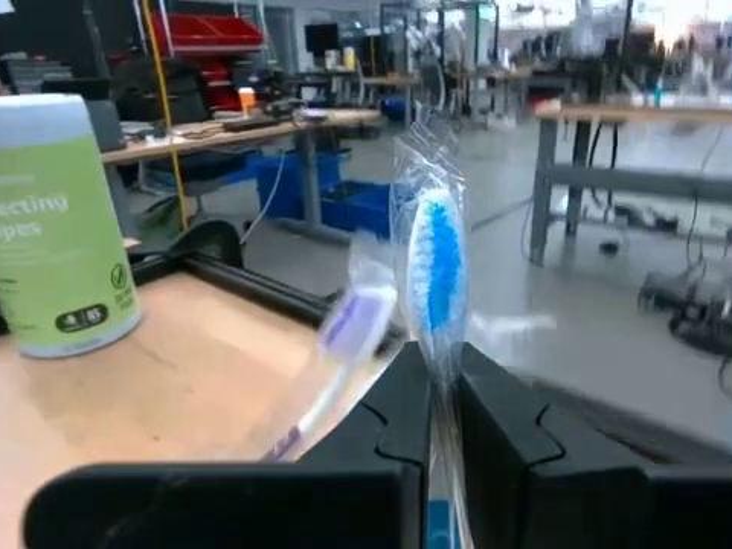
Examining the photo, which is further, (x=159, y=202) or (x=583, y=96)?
(x=159, y=202)

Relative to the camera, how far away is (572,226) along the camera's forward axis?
10.333 feet

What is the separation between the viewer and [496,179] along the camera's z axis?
14.413 ft

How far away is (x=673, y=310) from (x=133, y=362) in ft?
7.631

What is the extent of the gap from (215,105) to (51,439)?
3.257m

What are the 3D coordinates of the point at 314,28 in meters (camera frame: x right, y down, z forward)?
(-0.517, -2.521, 5.059)

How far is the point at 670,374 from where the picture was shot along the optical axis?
5.629 feet

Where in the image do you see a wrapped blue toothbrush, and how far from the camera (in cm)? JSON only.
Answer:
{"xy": [435, 267], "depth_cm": 9.9}

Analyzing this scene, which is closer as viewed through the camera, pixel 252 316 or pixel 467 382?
pixel 467 382

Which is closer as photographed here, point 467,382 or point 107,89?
point 467,382

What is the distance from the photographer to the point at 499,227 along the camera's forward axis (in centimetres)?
323.9

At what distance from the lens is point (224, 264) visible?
1.911 feet

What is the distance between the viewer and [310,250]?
2.993 meters

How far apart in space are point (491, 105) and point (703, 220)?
3860mm

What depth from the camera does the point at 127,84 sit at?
2.525 meters

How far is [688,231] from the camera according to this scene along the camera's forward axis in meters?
2.335

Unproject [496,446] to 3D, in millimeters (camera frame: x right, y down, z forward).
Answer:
(18, 24, 67)

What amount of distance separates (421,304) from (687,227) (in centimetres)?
277.3
